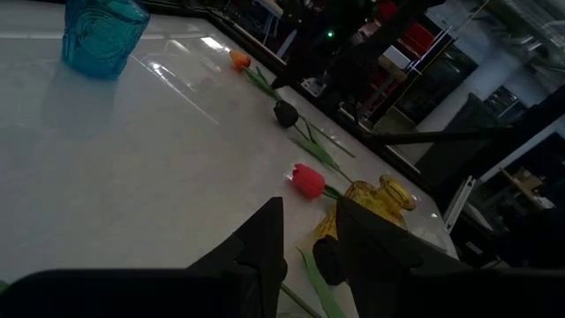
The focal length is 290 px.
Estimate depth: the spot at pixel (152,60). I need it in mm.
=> 398 mm
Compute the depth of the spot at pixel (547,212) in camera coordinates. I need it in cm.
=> 69 cm
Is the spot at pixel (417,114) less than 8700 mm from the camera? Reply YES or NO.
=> YES
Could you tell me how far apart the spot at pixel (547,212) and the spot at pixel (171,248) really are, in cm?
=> 87 cm
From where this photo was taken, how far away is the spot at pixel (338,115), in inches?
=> 28 in
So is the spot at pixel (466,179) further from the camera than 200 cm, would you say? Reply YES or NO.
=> NO
